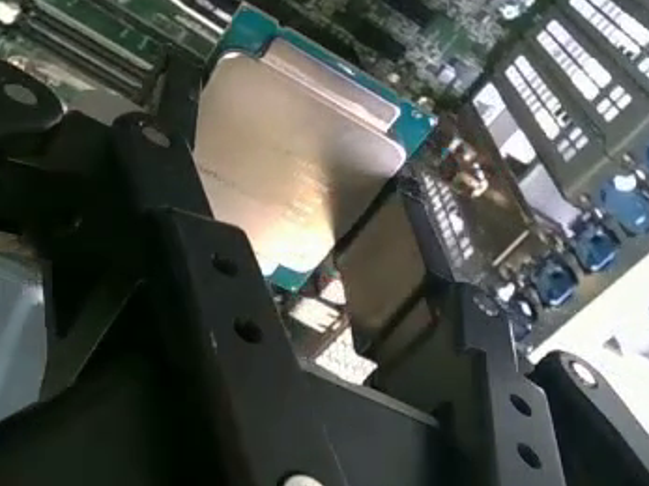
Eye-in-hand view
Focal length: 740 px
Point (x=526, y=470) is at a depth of 8.6 cm.
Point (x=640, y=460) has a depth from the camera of 10.4 cm.
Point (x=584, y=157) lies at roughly 27.5 cm from the camera.
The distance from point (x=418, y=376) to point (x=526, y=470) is 3.1 cm.
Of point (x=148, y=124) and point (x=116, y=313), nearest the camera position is point (x=116, y=313).
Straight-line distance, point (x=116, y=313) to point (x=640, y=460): 7.1 cm.
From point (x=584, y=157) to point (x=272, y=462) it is 23.7 cm.
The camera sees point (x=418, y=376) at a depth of 11.5 cm.
